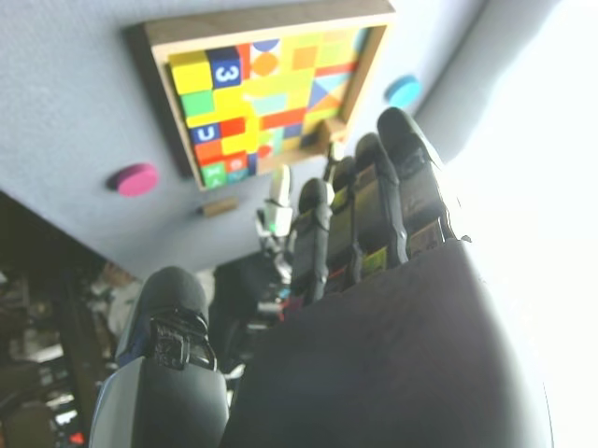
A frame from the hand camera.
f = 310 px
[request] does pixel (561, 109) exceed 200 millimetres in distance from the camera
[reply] yes
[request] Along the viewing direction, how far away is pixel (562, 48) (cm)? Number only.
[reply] 35.1
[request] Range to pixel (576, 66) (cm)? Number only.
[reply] 35.7
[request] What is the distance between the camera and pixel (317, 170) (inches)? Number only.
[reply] 20.7
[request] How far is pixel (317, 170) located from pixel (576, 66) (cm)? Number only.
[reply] 36.4
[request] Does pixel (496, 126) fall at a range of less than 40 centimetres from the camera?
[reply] no
